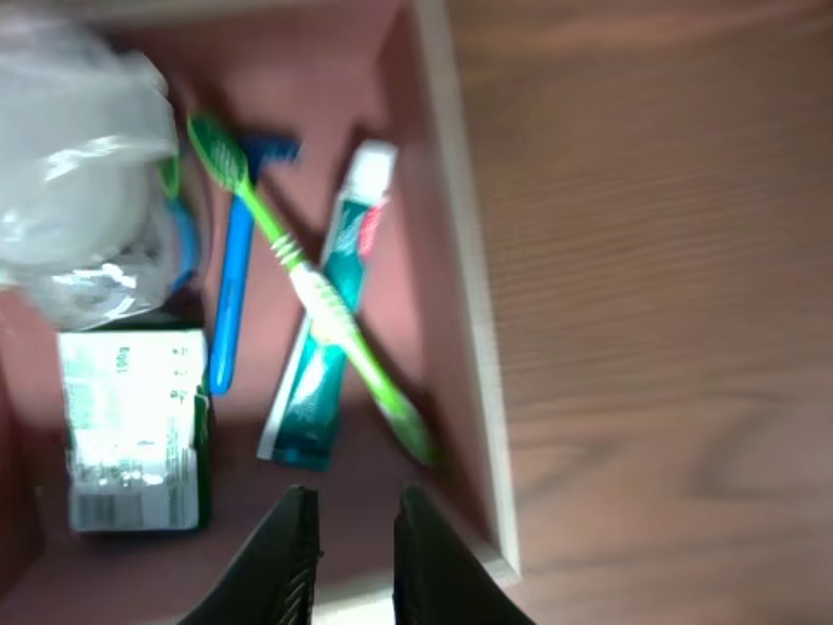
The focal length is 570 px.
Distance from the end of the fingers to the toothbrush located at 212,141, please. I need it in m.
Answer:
0.17
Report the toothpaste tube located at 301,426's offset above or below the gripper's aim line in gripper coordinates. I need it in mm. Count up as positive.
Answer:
-85
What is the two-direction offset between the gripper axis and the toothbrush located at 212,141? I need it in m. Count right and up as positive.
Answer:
[-0.05, 0.04]
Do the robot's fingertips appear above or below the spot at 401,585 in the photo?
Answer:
above
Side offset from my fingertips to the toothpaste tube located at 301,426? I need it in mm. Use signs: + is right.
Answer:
-18
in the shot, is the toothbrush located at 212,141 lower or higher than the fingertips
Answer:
higher
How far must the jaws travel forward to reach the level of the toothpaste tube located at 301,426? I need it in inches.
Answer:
5
